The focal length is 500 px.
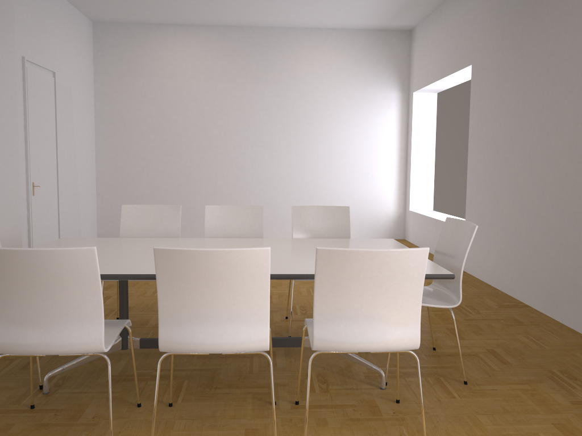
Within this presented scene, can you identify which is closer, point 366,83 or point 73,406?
point 73,406

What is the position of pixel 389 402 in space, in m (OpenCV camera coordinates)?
(0.52, 1.05, 2.69)

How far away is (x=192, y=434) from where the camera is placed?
7.74ft

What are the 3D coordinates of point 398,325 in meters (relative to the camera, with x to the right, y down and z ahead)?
(0.46, 0.51, 2.18)

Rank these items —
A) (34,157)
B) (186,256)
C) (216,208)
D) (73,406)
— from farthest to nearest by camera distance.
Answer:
(34,157) > (216,208) > (73,406) > (186,256)

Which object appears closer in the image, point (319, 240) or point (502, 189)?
point (319, 240)

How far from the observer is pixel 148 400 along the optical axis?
106 inches

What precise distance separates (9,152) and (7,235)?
0.84 metres

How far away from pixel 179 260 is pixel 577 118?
3395 millimetres

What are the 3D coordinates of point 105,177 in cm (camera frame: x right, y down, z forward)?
(-305, -50, 830)

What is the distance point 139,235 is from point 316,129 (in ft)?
16.3

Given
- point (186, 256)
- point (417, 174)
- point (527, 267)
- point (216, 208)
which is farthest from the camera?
point (417, 174)

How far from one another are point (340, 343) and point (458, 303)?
3.54ft

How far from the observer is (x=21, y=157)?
5746 millimetres

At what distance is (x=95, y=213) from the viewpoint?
326 inches

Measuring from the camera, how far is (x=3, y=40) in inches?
197

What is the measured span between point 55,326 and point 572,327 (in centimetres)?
372

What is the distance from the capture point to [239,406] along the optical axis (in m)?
2.64

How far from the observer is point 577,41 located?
3.92m

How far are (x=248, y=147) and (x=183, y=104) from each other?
49.9 inches

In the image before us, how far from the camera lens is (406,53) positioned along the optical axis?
839 cm

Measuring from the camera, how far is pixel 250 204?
8465mm

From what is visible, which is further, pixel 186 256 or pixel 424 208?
pixel 424 208
